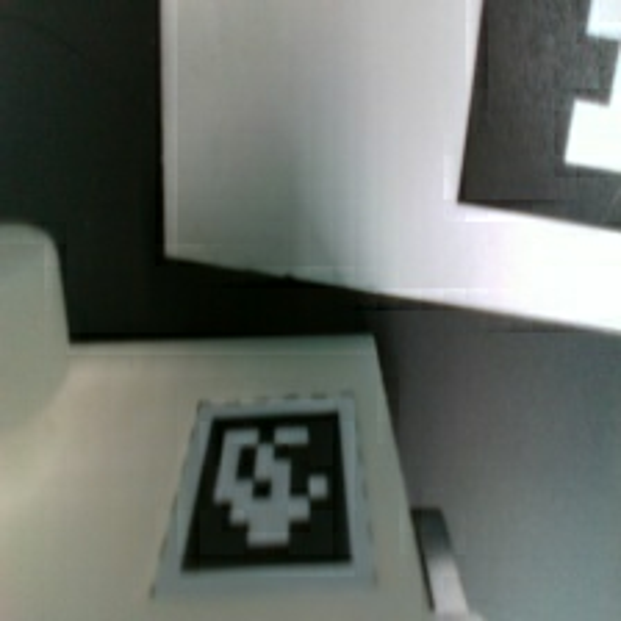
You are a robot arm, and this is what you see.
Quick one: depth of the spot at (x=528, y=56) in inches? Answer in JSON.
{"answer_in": 3.0}

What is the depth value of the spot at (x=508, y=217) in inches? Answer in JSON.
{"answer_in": 3.2}

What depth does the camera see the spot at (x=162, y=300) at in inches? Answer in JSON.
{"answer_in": 3.4}

